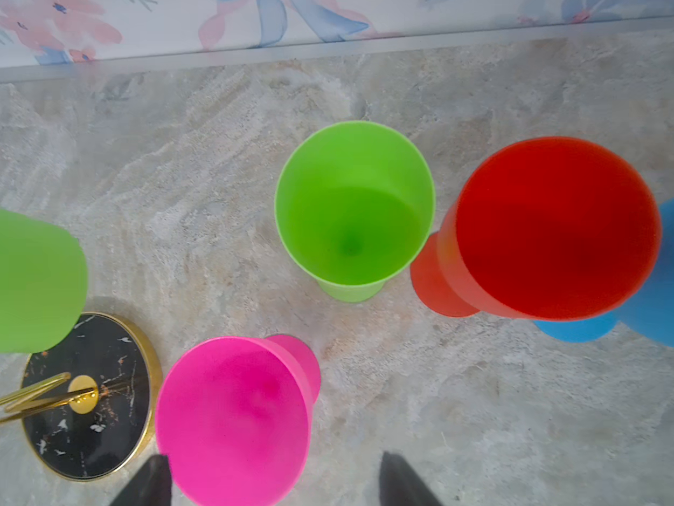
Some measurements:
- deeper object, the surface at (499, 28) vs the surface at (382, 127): The surface at (499, 28).
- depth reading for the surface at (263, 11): 37.7 centimetres.
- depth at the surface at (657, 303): 20.6 centimetres.
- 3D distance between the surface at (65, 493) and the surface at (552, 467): 45.7 centimetres.
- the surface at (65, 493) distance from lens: 32.4 centimetres.
